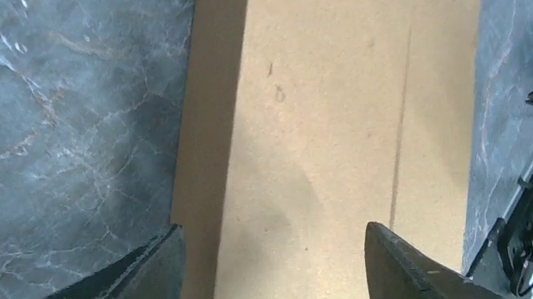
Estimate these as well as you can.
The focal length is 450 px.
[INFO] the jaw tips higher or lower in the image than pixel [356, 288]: higher
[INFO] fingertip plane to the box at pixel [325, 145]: 4.2 cm
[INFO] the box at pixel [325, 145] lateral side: right
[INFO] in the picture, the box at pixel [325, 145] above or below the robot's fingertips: above
